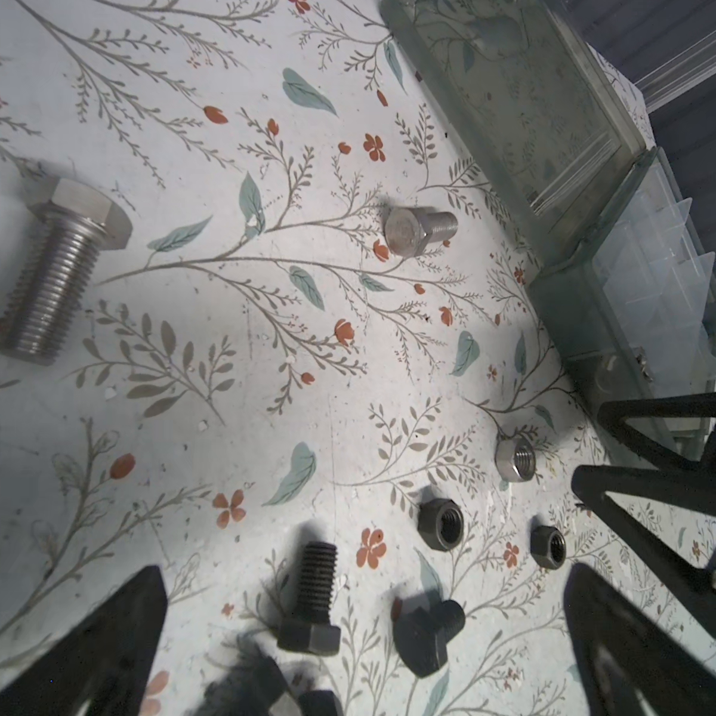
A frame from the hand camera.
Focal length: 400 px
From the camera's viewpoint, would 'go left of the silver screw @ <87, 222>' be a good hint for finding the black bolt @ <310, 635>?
no
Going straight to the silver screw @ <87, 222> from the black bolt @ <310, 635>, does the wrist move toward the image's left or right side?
left
